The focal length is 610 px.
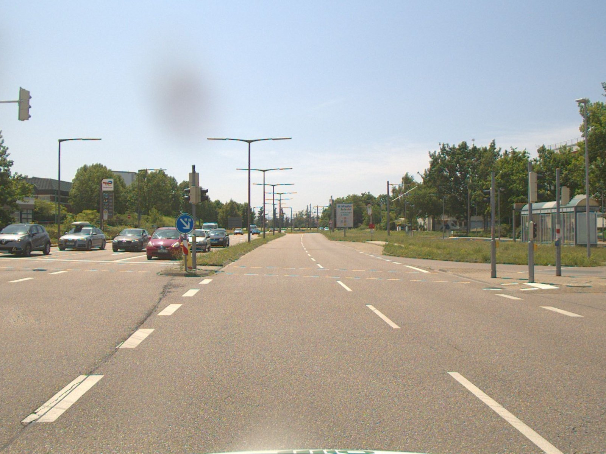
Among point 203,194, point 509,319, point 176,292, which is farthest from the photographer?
point 203,194

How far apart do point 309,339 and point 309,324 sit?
4.11 ft

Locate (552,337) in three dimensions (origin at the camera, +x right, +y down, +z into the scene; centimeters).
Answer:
(368, 155, 909)

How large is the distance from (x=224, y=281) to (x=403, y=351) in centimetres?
1028

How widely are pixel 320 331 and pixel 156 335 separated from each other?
2416 millimetres

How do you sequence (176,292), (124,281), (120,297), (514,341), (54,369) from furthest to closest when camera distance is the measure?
(124,281) → (176,292) → (120,297) → (514,341) → (54,369)

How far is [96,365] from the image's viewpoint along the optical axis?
687 centimetres

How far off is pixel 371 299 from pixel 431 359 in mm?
6052

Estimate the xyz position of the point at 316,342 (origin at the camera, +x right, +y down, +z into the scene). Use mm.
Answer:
(184, 1490, 8299)

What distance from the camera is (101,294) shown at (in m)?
13.9

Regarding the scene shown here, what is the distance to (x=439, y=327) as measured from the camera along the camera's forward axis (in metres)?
9.74

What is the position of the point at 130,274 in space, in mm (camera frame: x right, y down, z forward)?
(-5581, 1479, 19694)

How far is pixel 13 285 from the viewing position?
51.7 ft

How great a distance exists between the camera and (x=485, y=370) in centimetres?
670

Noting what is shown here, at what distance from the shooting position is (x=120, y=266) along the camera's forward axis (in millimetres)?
23483

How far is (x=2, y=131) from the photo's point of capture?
50557 millimetres

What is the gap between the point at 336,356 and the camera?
7.48 meters

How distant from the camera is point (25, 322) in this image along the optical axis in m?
9.66

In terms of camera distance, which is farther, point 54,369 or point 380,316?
point 380,316

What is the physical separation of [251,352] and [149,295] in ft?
22.6

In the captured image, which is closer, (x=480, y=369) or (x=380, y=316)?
(x=480, y=369)

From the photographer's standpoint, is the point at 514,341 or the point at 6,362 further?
the point at 514,341

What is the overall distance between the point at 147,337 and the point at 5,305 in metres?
4.82
